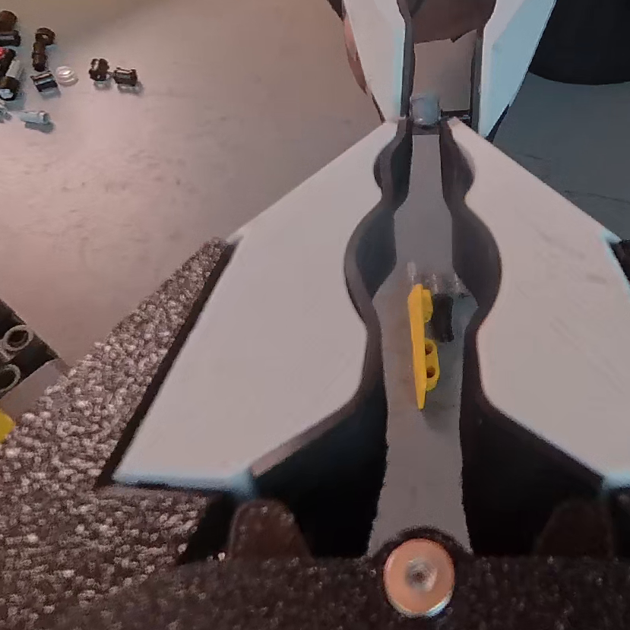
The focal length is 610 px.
- How far away from the viewer does the surface at column 251, row 192 sit? Don't use digits.
- twenty-five centimetres
- how far between the surface at column 251, row 192 and the surface at column 543, row 517
Don't use digits.
- twenty centimetres
- Tell me the distance between the camera and the surface at column 328, row 488. Don't use digits.
- eight centimetres
- Tell me how far it is between the surface at column 1, row 166 and the surface at column 415, row 342. Don't use digits.
- eighteen centimetres
- Distance of the surface at column 415, row 342 from the lens? Don't use digits.
- twenty-one centimetres
